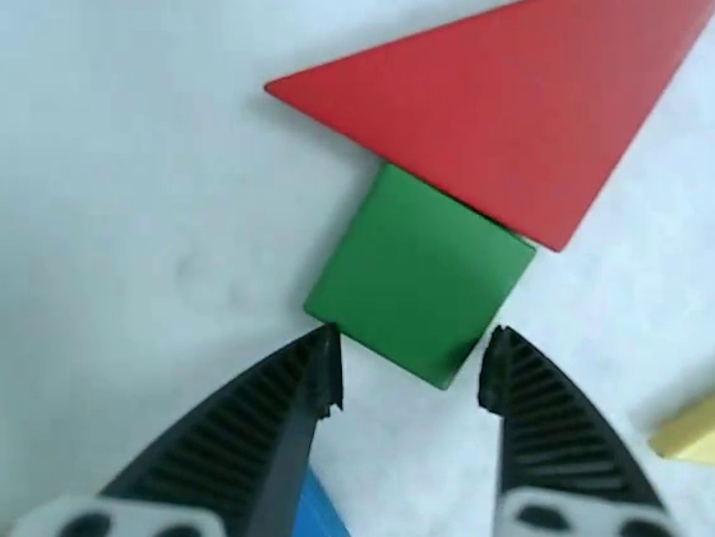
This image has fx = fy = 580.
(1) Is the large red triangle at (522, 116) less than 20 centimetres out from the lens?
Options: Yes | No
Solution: Yes
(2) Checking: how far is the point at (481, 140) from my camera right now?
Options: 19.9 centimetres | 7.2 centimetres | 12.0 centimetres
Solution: 12.0 centimetres
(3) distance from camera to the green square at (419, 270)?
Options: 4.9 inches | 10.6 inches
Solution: 4.9 inches
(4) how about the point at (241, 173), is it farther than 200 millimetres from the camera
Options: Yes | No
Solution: No
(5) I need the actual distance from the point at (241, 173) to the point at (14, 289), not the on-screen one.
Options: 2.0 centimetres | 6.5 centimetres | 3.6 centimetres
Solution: 6.5 centimetres
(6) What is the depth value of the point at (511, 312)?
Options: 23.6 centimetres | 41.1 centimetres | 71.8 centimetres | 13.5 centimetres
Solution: 13.5 centimetres
